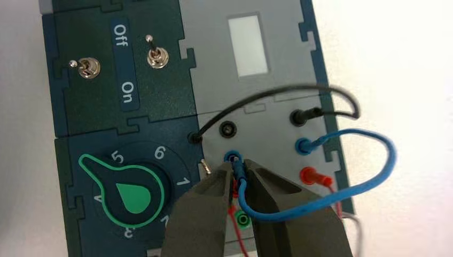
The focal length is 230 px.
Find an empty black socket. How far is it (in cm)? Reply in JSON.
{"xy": [227, 129], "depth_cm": 17.5}
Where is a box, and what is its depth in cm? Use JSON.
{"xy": [267, 118], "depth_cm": 17.8}
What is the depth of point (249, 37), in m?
0.18
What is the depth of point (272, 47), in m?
0.18
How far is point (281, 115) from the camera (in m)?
0.18
